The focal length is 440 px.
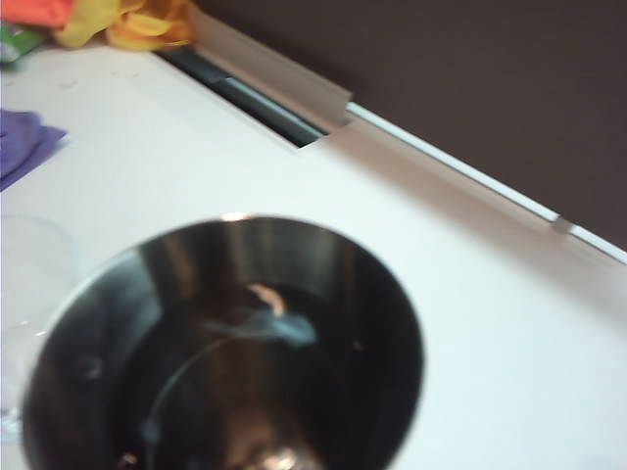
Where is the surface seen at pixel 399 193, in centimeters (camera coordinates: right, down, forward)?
(10.3, -5.2, 57.2)

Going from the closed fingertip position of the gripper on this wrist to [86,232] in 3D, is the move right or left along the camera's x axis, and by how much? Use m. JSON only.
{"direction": "left", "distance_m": 0.227}

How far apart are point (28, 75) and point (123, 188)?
311mm

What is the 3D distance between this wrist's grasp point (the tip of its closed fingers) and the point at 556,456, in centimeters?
35.4

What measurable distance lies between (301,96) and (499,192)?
1.068 feet

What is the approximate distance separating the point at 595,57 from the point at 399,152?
262mm

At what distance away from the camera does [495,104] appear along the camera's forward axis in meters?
0.528

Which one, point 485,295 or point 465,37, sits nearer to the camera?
point 485,295

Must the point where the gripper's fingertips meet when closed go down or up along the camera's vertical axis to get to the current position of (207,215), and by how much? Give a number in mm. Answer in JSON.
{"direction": "up", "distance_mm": 57}

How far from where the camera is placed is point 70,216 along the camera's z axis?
0.468m

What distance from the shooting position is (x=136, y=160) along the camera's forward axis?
0.549 m

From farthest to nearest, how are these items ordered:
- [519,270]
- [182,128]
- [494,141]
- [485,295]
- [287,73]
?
1. [287,73]
2. [182,128]
3. [494,141]
4. [519,270]
5. [485,295]

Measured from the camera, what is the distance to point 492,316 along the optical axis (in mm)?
446

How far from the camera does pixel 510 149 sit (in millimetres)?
543

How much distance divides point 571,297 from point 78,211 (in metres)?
0.533

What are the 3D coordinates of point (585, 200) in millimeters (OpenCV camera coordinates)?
(305, -38, 513)

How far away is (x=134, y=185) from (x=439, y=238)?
35.8 cm

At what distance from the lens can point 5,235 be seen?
7.61 inches

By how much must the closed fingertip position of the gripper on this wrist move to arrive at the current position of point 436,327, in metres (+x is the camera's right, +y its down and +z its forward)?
(0.122, 0.053, 0.333)

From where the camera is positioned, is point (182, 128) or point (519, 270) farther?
point (182, 128)

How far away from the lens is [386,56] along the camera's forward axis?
0.594m

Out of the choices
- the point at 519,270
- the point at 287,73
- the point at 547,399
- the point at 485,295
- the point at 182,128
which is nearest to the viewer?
the point at 547,399

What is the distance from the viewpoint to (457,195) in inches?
23.02

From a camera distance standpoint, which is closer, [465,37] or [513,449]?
[513,449]

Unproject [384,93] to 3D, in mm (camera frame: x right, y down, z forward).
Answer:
(92, -197, 626)

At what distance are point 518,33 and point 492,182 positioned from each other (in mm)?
202

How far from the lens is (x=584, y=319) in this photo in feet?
1.509
